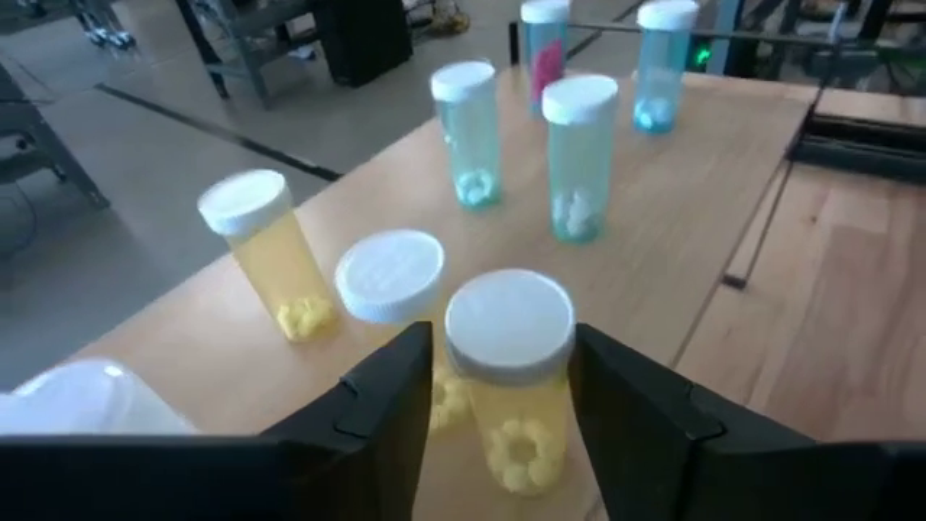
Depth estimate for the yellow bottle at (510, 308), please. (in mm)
95
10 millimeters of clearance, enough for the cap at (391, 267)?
No.
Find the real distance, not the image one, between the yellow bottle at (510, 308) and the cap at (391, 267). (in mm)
33
